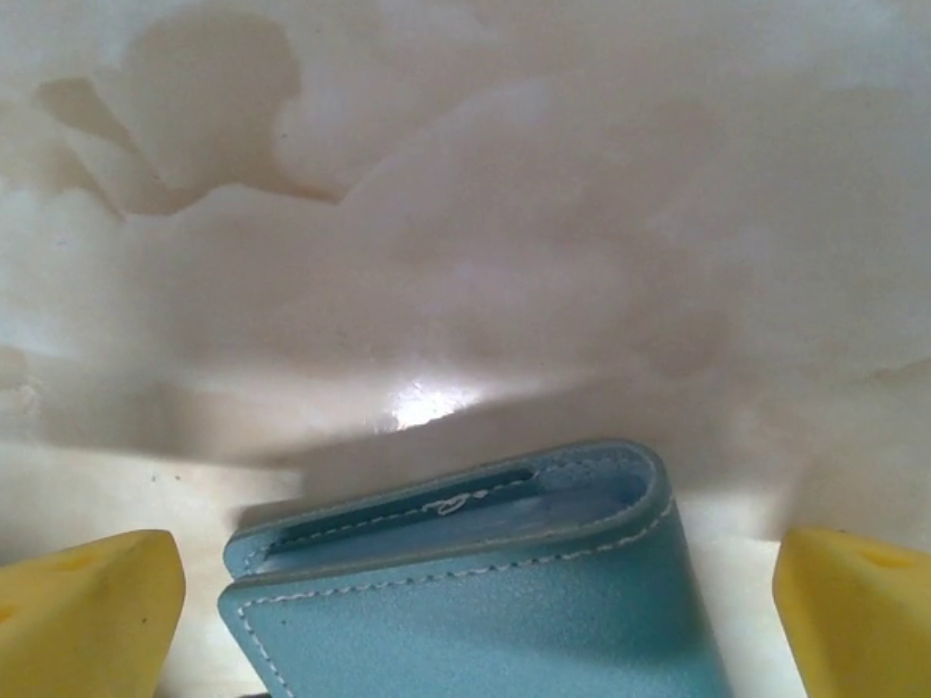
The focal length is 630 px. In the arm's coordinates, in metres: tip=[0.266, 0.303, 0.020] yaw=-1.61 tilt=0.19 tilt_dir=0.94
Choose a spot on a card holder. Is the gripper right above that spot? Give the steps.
Card holder: at (475, 587)
Spot straight below the gripper: (479, 559)
Error right in the image ≈ 0.001 m
Error up in the image ≈ 0.003 m
Image right, in the arm's axes = (cos(yaw), sin(yaw)) = (cos(-1.61), sin(-1.61)) = (-0.039, -0.999)
Image up, in the arm's axes = (-sin(yaw), cos(yaw)) = (0.999, -0.039)
Move = error right · image right + error up · image up = 0.001 · (-0.039, -0.999) + 0.003 · (0.999, -0.039) = (0.003, -0.001) m
Goal = tip + move = (0.266, 0.303) + (0.003, -0.001) = (0.269, 0.302) m
Distance to move = √(0.003² + (-0.001)²) = 0.003 m
Lined up (within 0.02 m)? 0.003 < 0.02, so yes
